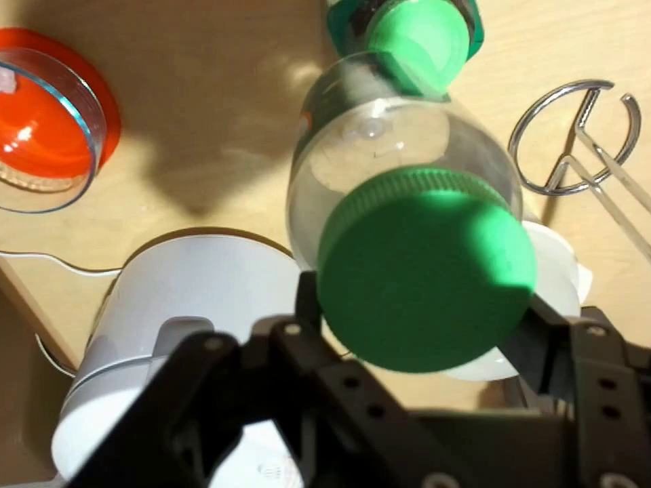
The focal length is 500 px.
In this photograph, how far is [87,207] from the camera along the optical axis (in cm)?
56.7

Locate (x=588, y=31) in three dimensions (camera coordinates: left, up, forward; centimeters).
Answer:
(-24.8, 20.1, 47.7)

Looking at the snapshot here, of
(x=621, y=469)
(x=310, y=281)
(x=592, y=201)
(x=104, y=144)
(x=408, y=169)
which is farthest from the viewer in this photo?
(x=592, y=201)

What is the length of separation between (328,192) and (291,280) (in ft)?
1.36

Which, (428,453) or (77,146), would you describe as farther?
(77,146)

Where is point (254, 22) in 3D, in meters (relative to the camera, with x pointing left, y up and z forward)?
(0.065, 0.204, 0.456)

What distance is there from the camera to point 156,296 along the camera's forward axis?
49.4cm

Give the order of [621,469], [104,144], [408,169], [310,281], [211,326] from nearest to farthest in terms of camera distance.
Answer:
[621,469] → [408,169] → [310,281] → [211,326] → [104,144]

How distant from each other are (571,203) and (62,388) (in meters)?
0.84

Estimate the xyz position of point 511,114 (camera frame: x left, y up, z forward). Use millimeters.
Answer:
(-194, 136, 525)

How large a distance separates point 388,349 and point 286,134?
41.7 cm

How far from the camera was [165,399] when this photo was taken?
0.10 metres

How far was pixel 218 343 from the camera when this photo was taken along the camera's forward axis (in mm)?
114

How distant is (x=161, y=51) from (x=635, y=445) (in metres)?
0.49

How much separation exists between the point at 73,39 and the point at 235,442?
464 millimetres

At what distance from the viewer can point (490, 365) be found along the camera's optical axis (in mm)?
558

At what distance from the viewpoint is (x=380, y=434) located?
0.266ft

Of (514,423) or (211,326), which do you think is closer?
(514,423)

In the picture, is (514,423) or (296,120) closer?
(514,423)

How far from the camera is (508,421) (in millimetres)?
95

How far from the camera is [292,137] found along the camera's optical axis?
528 mm

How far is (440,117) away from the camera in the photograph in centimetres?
15.0

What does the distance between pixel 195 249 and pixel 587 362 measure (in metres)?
0.49
